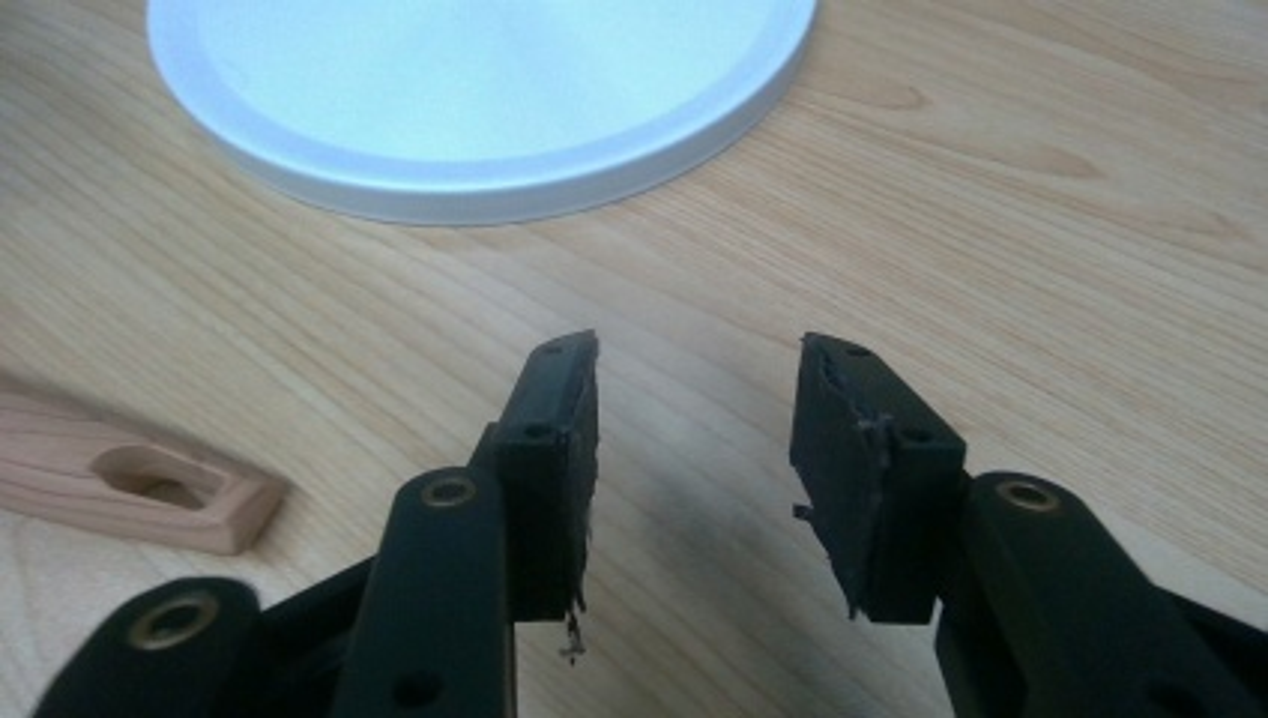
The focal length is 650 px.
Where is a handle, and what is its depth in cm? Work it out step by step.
Location: (112, 480)
Endpoints: (110, 533), (144, 431)
Size in the image = sqrt((144 - 110)**2 + (533 - 431)**2) = 108 px
True size ~ 1.9 cm
Distance = focal length * true size / size in the image = 650 * 1.9 / 108 = 11.4 cm
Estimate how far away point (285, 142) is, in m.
0.168
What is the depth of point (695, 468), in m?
0.137
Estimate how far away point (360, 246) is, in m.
0.165
